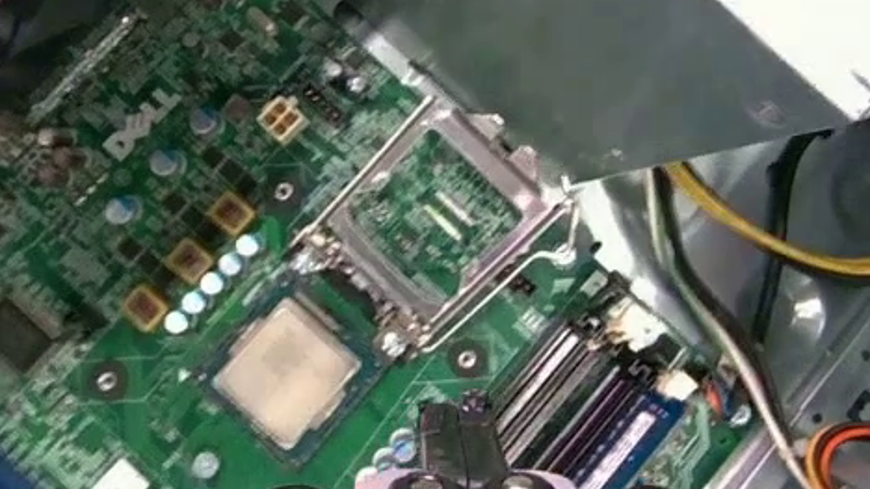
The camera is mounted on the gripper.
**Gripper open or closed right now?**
It looks closed, with the dark fingertips together at the bottom of the view.

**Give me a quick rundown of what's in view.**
The camera looks down into an open computer case with a green motherboard. A square processor sits exposed with the metal retention frame swung up beside it, and memory slots are at the lower right. A grey metal panel is at the top, with yellow, black and orange cables on the right.

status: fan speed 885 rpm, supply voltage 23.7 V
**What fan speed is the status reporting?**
The reported fan speed is 885 rpm.

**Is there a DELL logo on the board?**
Yes, DELL is printed on the upper left part of the board.

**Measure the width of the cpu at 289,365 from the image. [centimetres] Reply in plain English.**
3.4 centimetres wide.

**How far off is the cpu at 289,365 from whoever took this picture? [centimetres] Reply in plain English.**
That's 21.1 centimetres.

